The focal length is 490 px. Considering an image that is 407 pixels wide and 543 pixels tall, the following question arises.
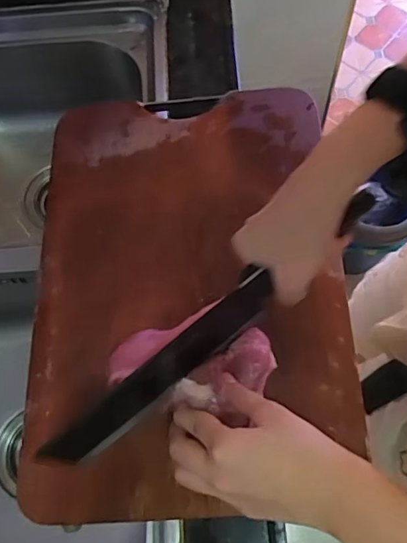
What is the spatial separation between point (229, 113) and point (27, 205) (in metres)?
0.364

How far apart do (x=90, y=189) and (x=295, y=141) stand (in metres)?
0.214

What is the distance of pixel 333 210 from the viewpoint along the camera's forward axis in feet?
0.998

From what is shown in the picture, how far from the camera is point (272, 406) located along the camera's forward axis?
1.114 feet

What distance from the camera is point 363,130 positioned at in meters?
0.284

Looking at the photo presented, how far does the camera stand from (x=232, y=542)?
15.56 inches

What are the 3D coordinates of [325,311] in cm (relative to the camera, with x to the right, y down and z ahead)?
(10.6, 3.4, 41.9)

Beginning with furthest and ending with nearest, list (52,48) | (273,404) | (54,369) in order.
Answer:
(52,48) > (54,369) > (273,404)

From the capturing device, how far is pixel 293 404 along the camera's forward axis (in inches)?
16.06

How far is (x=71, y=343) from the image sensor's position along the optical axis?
439 mm

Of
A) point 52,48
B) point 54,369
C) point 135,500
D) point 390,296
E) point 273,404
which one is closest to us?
point 273,404

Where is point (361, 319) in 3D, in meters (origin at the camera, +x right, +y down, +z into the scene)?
(0.200, 0.060, 0.613)

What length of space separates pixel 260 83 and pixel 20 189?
440 millimetres

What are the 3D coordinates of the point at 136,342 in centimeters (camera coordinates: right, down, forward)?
(-5.3, 5.6, 39.9)

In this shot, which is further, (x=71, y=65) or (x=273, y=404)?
(x=71, y=65)

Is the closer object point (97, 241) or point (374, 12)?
point (97, 241)

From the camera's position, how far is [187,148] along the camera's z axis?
1.623 ft

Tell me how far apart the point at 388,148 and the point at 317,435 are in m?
0.188

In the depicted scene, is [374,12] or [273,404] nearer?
[273,404]

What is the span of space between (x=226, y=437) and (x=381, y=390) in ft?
0.779

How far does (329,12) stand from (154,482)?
0.691 meters

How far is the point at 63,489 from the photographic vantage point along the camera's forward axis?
15.92 inches

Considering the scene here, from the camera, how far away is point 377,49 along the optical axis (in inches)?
63.47
